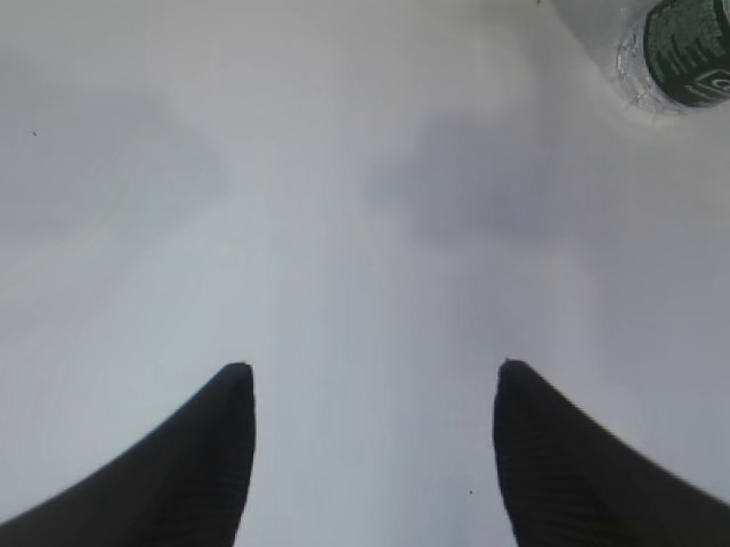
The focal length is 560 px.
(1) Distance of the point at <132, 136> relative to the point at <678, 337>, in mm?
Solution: The straight-line distance between the point at <678, 337> and the point at <132, 136> is 286 millimeters.
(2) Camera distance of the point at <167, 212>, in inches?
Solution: From where the picture was taken, the point at <167, 212> is about 10.3 inches away.
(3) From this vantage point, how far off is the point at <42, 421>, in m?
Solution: The camera sees the point at <42, 421> at a depth of 0.259 meters.
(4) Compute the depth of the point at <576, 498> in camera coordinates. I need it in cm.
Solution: The distance from the camera to the point at <576, 498> is 7.9 centimeters.
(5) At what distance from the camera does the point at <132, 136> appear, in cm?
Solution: The camera is separated from the point at <132, 136> by 26.1 centimeters.
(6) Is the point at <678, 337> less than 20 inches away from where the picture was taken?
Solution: Yes
